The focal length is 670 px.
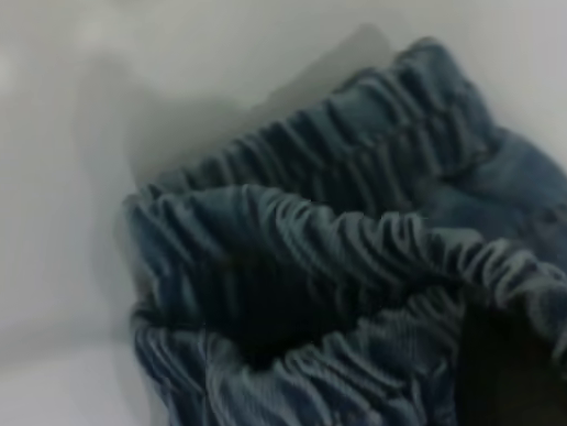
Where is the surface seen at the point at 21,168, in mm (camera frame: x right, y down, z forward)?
(-65, -11, 167)

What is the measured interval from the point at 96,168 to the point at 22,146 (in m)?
0.019

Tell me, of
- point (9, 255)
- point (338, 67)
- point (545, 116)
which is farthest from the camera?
point (545, 116)

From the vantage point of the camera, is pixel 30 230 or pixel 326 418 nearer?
pixel 326 418

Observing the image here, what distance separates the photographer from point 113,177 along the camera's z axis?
7.04 inches

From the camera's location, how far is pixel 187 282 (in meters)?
0.161

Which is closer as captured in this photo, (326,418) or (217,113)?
(326,418)

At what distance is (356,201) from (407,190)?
0.045ft

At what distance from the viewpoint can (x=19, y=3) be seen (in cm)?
15.9

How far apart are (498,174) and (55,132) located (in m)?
0.117

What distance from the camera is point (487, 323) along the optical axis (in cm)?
12.1

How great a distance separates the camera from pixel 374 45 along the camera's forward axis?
0.694 ft

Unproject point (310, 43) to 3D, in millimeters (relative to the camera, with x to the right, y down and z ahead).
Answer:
(8, -50, 200)

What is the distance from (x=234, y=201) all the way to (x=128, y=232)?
0.142 feet

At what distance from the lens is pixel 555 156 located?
0.873ft

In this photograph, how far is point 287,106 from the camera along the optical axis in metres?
0.201

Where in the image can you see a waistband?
[364,235]

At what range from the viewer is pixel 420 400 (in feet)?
0.428
